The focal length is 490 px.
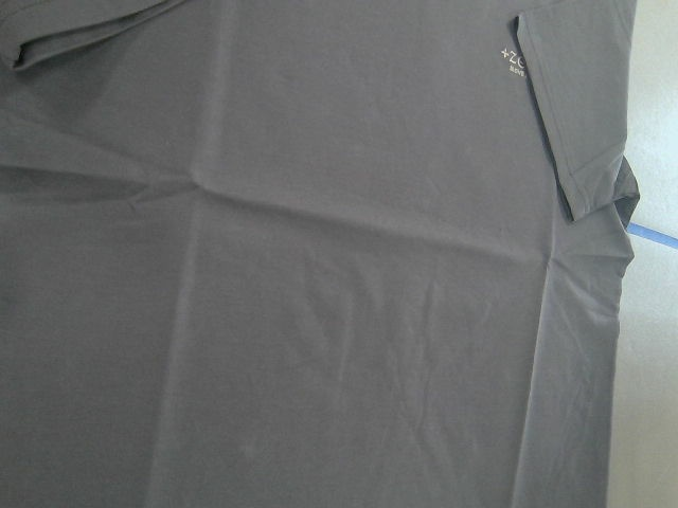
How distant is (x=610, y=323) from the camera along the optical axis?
0.451m

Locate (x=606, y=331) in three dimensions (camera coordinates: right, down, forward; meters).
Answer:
(0.242, 0.068, 0.447)

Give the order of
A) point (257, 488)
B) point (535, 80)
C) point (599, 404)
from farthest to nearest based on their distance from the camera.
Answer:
point (599, 404) > point (535, 80) > point (257, 488)

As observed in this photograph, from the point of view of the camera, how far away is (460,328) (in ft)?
1.181

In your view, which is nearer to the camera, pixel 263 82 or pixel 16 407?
pixel 16 407

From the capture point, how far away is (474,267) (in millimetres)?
367

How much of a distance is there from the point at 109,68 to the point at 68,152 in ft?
0.159

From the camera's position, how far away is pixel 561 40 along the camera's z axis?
0.422m

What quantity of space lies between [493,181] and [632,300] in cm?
21.1

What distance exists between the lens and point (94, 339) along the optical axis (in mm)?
243

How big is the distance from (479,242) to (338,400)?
6.22 inches

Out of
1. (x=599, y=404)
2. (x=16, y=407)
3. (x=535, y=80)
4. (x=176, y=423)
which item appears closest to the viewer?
(x=16, y=407)

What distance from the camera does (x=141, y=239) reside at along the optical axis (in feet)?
0.836

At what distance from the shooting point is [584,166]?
0.432m

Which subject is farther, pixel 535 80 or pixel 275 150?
pixel 535 80

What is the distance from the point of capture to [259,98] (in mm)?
287

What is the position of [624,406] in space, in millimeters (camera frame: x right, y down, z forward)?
(268, 141, 462)

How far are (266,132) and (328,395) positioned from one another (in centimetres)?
16.4

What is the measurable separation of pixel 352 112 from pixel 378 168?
0.040 m

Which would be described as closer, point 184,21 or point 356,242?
point 184,21

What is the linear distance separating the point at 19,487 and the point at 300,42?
27.9 centimetres

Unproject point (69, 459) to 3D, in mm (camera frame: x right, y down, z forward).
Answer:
(-130, 98, 237)

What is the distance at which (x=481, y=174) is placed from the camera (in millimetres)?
373
